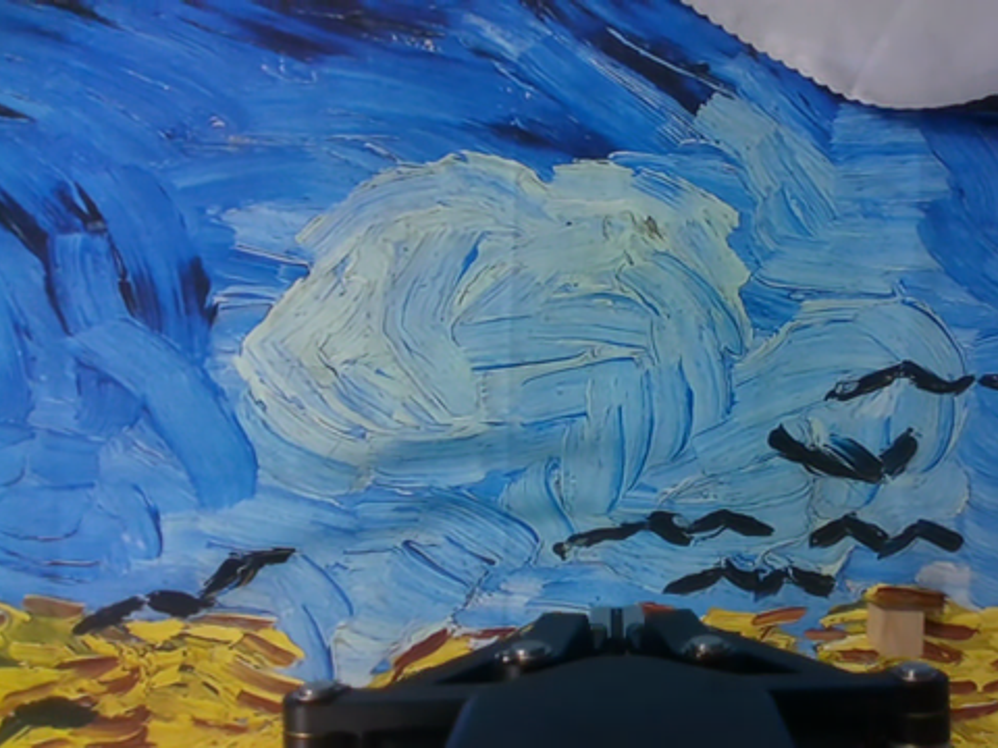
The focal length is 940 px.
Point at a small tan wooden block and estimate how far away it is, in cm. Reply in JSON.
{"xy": [893, 624], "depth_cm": 42.7}
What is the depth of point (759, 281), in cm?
43.9
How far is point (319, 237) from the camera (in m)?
0.41
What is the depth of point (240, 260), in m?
0.41
